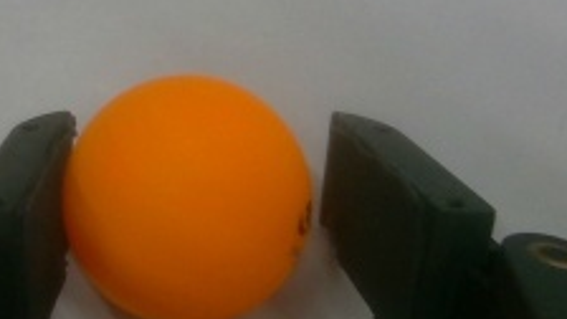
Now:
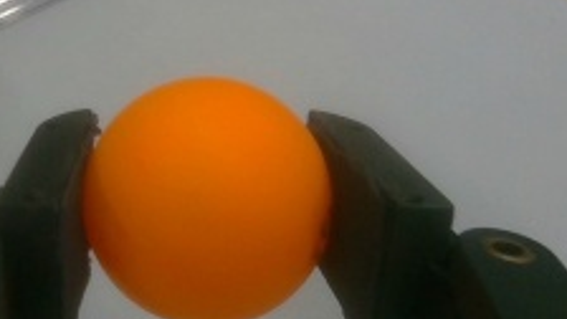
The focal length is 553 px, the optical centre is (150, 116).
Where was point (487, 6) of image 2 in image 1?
out of view
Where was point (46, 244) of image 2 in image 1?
on the gripper
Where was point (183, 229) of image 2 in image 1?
moved
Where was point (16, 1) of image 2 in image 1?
out of view
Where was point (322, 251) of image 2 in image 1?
on the gripper
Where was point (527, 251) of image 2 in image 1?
on the gripper
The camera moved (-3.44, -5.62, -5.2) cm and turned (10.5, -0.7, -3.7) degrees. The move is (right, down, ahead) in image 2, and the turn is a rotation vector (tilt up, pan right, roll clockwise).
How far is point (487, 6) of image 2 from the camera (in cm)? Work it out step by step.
In image 1: out of view, so can't triangulate
Depth ≈ 28.4 cm
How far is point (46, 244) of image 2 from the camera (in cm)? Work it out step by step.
In image 1: it moves with the camera, so can't triangulate
Depth ≈ 7.0 cm
